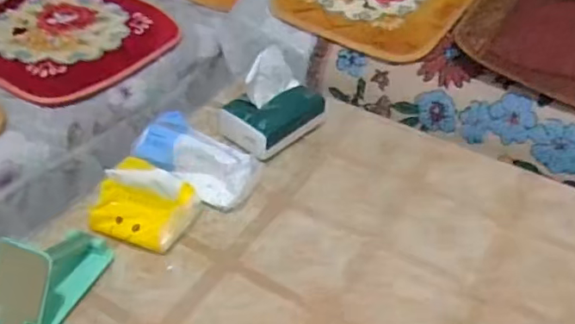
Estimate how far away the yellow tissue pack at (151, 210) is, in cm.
61.3
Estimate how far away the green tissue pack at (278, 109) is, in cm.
71.6
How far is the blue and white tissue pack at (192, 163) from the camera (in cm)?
66.0
